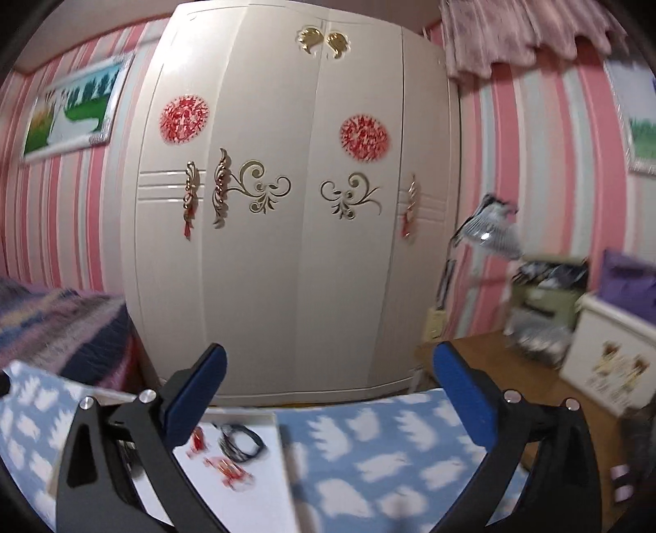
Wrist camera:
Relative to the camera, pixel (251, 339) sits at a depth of 105.0cm.
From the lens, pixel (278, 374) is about 112.7cm away.
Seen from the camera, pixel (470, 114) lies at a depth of 103.7cm.
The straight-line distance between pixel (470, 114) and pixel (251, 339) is 162.1cm.
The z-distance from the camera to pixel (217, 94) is 76.7cm.
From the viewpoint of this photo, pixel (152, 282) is 87.6cm away.
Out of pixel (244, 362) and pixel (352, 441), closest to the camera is pixel (352, 441).
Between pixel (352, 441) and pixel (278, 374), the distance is 88.5cm.
